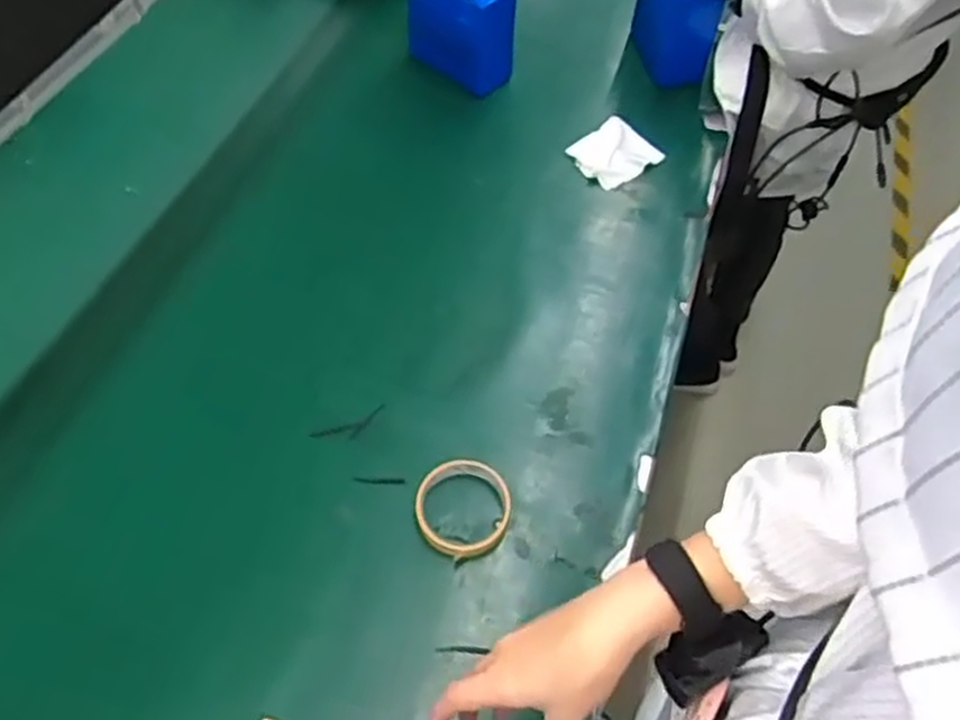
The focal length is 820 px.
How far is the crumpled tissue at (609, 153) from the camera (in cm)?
107.9
